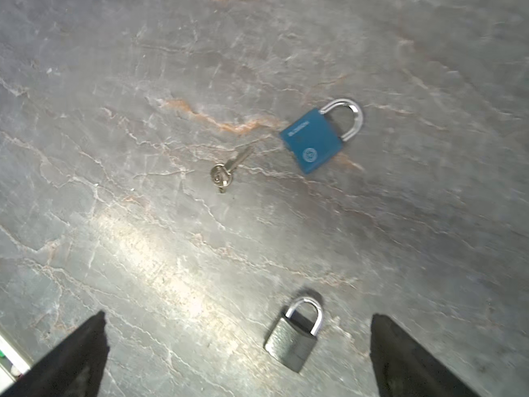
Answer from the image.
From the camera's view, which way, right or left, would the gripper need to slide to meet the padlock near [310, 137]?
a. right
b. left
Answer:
a.
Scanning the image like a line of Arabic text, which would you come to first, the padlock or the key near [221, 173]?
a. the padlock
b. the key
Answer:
a.
